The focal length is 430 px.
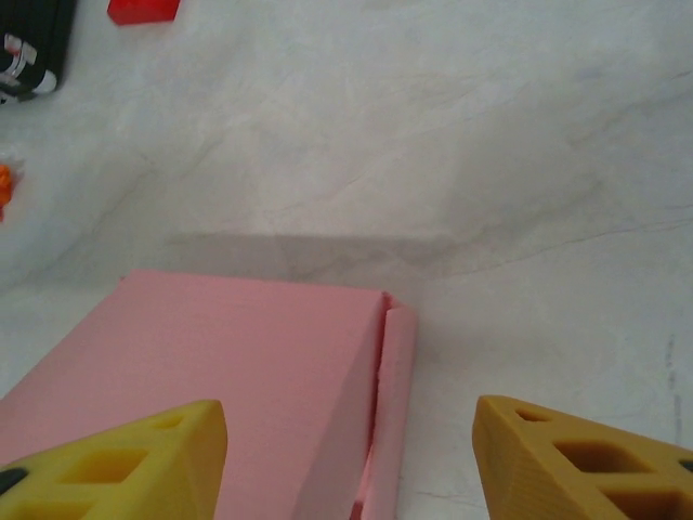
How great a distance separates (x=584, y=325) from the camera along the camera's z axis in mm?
175

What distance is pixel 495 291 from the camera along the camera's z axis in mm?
191

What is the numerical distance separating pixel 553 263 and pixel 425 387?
7.9cm

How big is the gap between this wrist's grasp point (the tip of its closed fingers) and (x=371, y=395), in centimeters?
7.3

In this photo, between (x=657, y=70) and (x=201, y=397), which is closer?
(x=201, y=397)

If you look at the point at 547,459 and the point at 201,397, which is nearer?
the point at 547,459

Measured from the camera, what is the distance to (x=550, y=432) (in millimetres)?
72

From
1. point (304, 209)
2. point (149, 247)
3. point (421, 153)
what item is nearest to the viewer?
point (421, 153)

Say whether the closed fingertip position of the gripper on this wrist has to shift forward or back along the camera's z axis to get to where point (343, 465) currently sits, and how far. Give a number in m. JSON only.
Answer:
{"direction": "forward", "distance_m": 0.051}

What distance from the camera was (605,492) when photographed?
0.186ft

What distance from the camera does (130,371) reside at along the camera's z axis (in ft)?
0.575

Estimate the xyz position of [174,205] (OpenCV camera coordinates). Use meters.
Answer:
(-0.110, -0.037, 0.279)

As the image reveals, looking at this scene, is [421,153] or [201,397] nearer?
[201,397]

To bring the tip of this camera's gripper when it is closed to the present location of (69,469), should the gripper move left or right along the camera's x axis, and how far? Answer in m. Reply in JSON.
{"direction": "left", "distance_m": 0.044}

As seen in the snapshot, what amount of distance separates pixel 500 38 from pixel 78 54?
34.2 centimetres

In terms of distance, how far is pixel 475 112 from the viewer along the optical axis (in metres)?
0.211

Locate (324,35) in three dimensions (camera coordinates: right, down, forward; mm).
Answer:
(-10, -138, 257)

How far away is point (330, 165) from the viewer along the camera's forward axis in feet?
0.780

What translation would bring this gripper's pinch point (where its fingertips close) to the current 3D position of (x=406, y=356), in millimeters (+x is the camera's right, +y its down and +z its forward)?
(27, 6, 91)

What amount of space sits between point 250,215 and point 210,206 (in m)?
0.032

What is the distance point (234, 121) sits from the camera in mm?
273

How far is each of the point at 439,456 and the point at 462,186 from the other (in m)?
0.125

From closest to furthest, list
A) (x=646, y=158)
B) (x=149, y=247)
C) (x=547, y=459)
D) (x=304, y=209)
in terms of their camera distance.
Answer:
(x=547, y=459)
(x=646, y=158)
(x=304, y=209)
(x=149, y=247)

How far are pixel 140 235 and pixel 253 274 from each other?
9.9cm

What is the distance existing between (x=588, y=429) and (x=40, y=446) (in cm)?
18.3

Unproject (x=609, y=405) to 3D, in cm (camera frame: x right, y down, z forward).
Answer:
(10.5, 5.7, 16.6)

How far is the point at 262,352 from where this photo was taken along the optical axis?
0.164 metres
